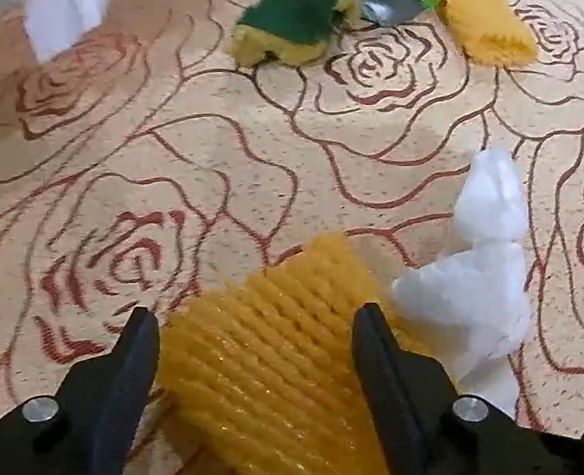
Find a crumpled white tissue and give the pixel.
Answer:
(478,281)

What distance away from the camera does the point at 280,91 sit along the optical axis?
20.1 cm

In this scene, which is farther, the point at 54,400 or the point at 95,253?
the point at 95,253

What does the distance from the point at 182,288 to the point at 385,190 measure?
0.079 metres

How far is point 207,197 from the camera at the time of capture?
6.61 inches

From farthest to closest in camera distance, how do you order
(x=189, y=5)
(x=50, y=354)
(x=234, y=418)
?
1. (x=189, y=5)
2. (x=50, y=354)
3. (x=234, y=418)

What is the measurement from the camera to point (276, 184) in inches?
6.78

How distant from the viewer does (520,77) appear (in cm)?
21.4

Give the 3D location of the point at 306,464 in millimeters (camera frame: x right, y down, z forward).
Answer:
(4, 53, 104)

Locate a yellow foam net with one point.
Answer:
(283, 383)

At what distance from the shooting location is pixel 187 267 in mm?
152

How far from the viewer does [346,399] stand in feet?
0.373

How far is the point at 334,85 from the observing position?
0.204 m

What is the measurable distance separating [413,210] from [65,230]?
12.4 cm

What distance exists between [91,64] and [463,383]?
21.2cm

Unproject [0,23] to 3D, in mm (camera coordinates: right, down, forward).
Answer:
(-182, -133, 240)

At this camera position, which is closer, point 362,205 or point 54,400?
point 54,400

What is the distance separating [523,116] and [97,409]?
0.204m

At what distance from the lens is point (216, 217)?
16.4 cm

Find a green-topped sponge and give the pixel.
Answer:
[301, 16]
